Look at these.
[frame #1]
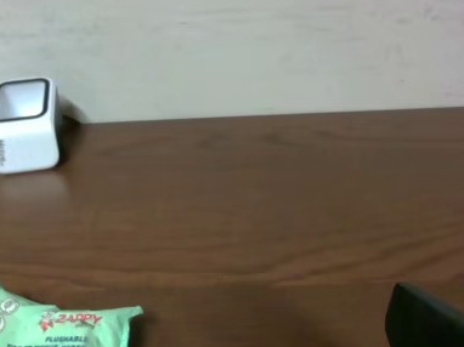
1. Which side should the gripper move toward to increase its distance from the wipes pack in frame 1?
right
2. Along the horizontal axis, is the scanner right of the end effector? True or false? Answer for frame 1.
False
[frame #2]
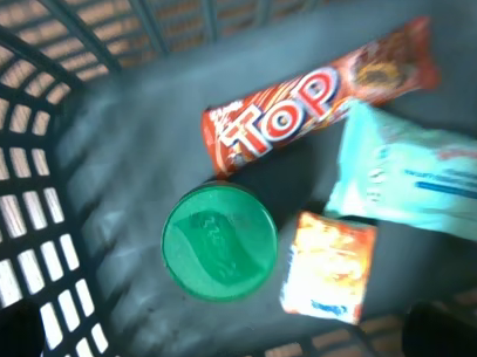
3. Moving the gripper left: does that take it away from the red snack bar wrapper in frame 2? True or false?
True
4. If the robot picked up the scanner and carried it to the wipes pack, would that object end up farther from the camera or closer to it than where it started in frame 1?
closer
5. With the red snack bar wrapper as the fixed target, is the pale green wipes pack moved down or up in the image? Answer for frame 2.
up
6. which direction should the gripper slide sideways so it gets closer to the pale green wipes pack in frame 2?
right
